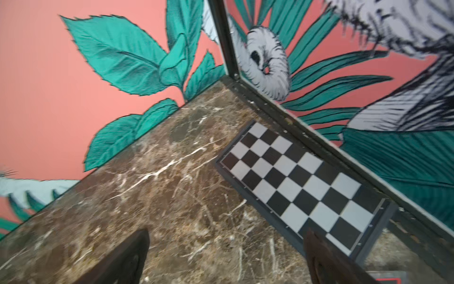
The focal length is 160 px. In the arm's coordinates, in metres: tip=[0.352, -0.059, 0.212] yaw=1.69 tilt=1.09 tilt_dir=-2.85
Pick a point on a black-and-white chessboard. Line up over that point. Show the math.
Black-and-white chessboard: at (302, 187)
Going straight down, the gripper lands at: (264, 253)
Gap right in the image ≈ 0.074 m
Gap up in the image ≈ 0.080 m
Image right, in the arm's axes = (cos(yaw), sin(yaw)) = (cos(1.69), sin(1.69)) = (-0.119, 0.993)
Image up, in the arm's axes = (-sin(yaw), cos(yaw)) = (-0.993, -0.119)
Move = gap right · image right + gap up · image up = 0.074 · (-0.119, 0.993) + 0.080 · (-0.993, -0.119) = (-0.088, 0.064) m
New position = tip + move = (0.352, -0.059) + (-0.088, 0.064) = (0.264, 0.005) m
Length of the move = √((-0.088)² + 0.064²) = 0.109 m
Lined up before moving (within 0.02 m)? 0.109 ≥ 0.02, so no
